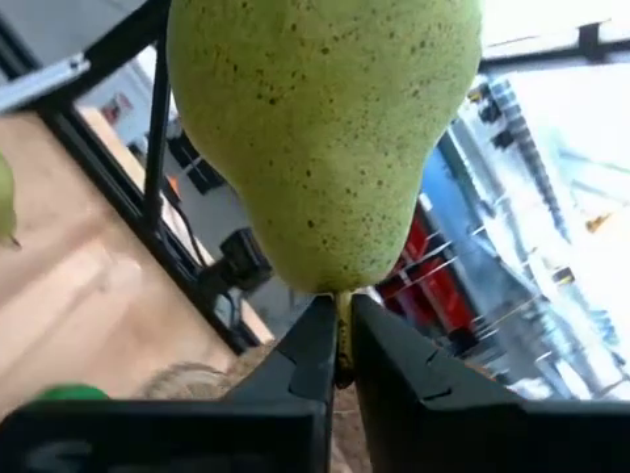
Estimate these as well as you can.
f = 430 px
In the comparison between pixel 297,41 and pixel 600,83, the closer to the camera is pixel 297,41.
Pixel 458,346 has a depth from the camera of 4.51 metres.
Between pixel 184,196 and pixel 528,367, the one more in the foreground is pixel 184,196.
